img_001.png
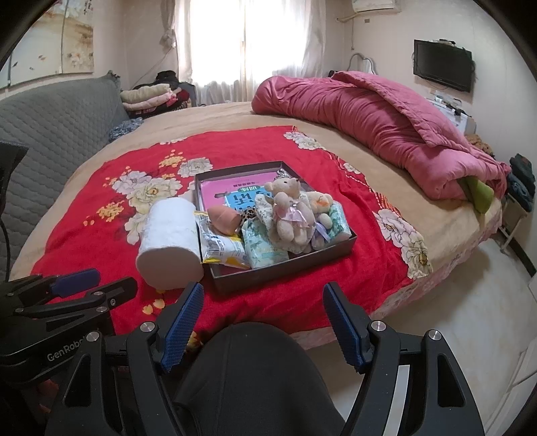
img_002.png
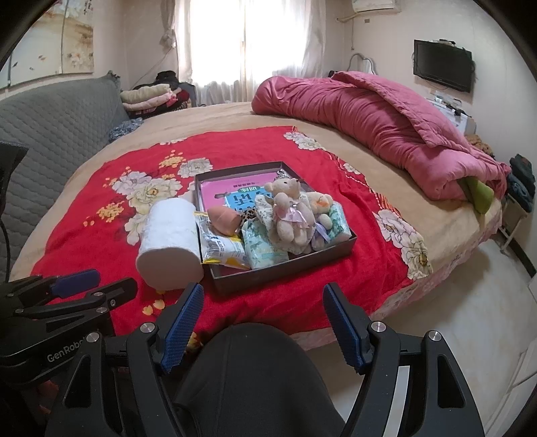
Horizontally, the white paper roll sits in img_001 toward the left.
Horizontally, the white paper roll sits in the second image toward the left.
